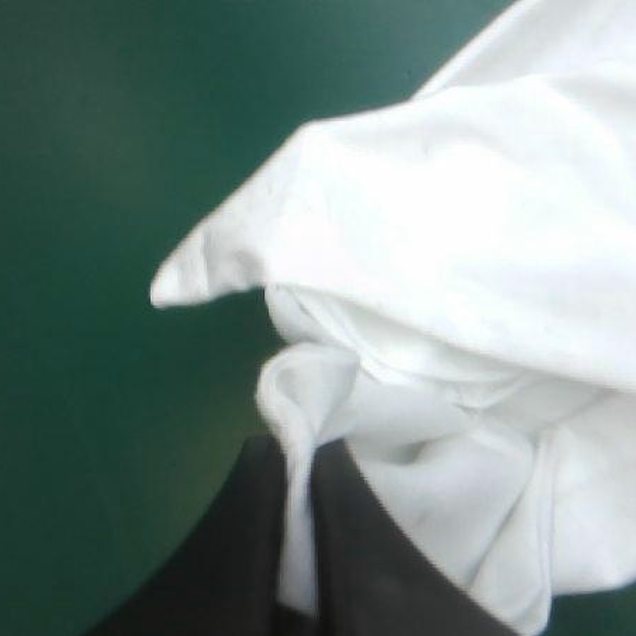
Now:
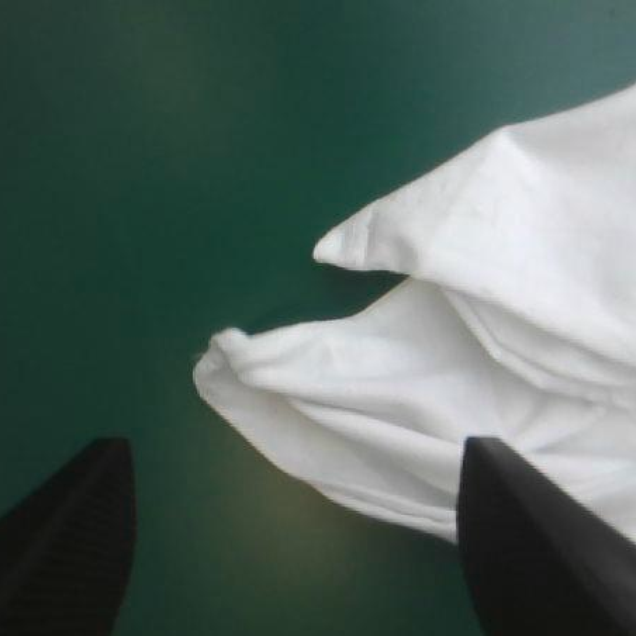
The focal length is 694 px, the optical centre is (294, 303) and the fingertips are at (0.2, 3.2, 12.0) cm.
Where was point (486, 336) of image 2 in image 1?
[351, 342]
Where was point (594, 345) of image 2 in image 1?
[443, 333]
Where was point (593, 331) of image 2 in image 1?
[438, 319]
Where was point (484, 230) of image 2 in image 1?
[319, 223]
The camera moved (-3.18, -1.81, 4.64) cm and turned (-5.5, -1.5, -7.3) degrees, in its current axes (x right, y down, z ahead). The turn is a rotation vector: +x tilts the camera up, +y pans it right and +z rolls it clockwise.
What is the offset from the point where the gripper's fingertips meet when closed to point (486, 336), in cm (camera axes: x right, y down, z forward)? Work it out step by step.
Match in image 1: (351, 342)
Lens distortion: small
With the camera's turn undone = (351, 342) rotated by (5.5, 1.5, 7.3) degrees = (368, 284)
Disparity in x = 368 - 486 = -118 px
Pixels from centre = 368 - 294 = 74 px
Depth = (focal length * move right - pixels from centre * move ahead) / disparity = (694 * (-3.18) - 74 * 4.64) / (-118) = (-2206.92 - 343.36) / (-118) = -2550.28 / (-118) = 21.6 cm
Right of the camera = (x - centre x) * depth / focal length = (486 - 294) * 21.6 / 694 = 6.0 cm
Down from the camera = (y - centre y) * depth / focal length = (336 - 303) * 21.6 / 694 = 1.0 cm
From the fingertips = (right, down, depth) - fingertips = (6.0, 1.0, 21.6) - (0.2, 3.2, 12.0) = (5.8, -2.2, 9.6) cm
Is that point where the fingertips would close? no
